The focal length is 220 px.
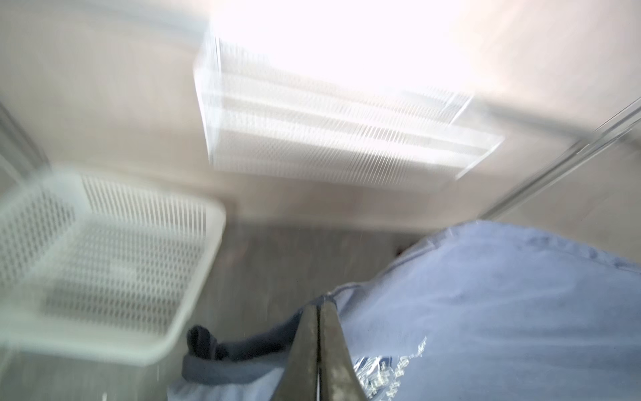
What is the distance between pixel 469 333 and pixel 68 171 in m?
0.724

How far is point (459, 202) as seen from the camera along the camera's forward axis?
0.713 meters

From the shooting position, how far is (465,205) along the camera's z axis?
729 millimetres

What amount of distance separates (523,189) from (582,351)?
2.015ft

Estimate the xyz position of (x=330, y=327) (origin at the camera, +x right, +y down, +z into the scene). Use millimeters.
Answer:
(3, 41, 74)

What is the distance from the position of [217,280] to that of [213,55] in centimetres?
42.9

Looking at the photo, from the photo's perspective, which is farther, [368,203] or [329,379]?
[368,203]

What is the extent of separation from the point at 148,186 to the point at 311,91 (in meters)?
0.405

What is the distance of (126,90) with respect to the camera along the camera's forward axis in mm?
369

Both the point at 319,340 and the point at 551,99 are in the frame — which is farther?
the point at 551,99

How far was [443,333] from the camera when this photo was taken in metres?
0.199

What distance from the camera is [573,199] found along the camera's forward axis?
588 mm

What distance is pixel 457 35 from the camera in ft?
1.169

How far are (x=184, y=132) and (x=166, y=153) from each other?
7.1 cm

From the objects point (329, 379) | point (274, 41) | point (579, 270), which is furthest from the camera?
point (274, 41)

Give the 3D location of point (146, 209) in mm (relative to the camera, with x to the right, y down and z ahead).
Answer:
(-394, 33, 509)

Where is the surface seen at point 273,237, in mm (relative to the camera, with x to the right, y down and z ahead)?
(-127, 114, 619)

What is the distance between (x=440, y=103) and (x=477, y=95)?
91mm

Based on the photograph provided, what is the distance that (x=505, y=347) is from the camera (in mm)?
211

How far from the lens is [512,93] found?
1.445 ft

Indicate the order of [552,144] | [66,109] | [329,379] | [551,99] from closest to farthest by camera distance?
[329,379], [66,109], [551,99], [552,144]

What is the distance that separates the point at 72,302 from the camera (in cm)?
41.8

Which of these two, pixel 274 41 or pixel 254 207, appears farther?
pixel 254 207
